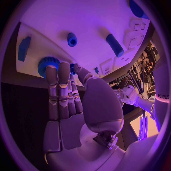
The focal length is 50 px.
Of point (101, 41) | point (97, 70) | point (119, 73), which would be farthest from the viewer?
point (119, 73)

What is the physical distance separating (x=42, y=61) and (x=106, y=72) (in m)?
0.265

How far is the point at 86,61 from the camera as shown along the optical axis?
0.120 meters

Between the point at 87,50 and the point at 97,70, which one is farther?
the point at 97,70

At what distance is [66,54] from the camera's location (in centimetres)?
9.1

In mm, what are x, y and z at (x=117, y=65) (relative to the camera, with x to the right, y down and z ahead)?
(172, -83, 209)

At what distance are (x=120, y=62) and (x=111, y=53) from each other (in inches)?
4.09

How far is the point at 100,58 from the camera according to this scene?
13.9cm

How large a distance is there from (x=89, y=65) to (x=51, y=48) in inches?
4.66

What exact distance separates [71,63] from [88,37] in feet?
0.237

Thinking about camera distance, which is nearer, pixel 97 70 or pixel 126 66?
pixel 97 70

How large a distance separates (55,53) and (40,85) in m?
0.154

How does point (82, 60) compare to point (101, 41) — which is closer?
point (101, 41)

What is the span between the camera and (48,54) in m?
0.071

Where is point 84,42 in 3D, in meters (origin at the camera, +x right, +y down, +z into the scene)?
(0.001, -0.060, 0.071)

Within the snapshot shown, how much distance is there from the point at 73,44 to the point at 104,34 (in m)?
0.060

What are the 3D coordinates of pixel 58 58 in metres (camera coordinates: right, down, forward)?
(-0.056, -0.048, 0.092)

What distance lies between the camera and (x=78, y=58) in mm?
102

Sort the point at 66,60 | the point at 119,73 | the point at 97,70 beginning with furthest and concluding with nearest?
1. the point at 119,73
2. the point at 97,70
3. the point at 66,60

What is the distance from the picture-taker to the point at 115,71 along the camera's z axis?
297 millimetres

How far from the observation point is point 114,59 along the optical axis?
16.2cm

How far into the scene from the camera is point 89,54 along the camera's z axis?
10.3 cm

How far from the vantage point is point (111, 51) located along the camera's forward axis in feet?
0.407
